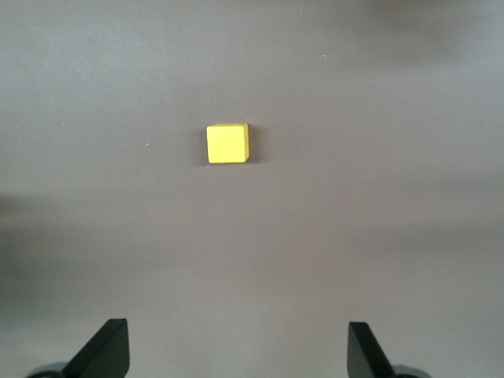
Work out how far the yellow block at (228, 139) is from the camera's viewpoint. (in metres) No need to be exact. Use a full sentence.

Relative to the camera, the yellow block at (228, 139) sits at a depth of 0.50 m.

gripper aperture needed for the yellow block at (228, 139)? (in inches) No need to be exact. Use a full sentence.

A grasp on the yellow block at (228, 139) requires a jaw opening of about 2 in.

